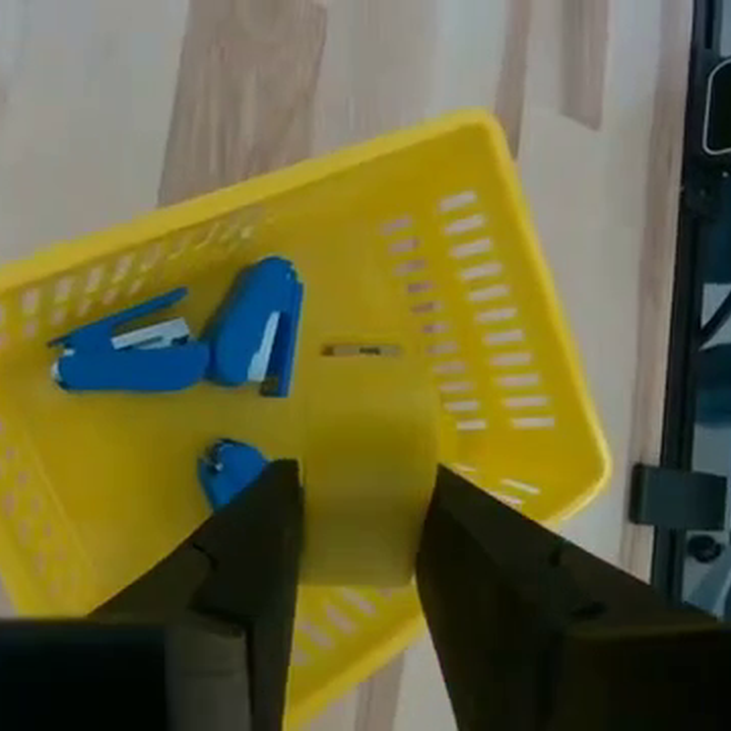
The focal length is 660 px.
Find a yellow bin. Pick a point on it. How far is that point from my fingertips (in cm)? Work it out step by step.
Where the fingertips would meet: pixel (359, 486), depth ≈ 11.0 cm
Yellow bin: pixel (537, 386), depth ≈ 19.4 cm
Forward = object depth - fingertip depth = 19.4 - 11.0 = 8.4 cm
Right of the fingertips ≈ 6.0 cm
Down from the fingertips ≈ -1.5 cm
Straight-line distance = sqrt(forward^2 + right^2 + down^2) = sqrt(8.4^2 + 6.0^2 + (-1.5)^2) = 10.4 cm
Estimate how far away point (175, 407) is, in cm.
18.9
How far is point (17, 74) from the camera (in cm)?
17.5
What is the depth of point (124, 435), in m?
0.182
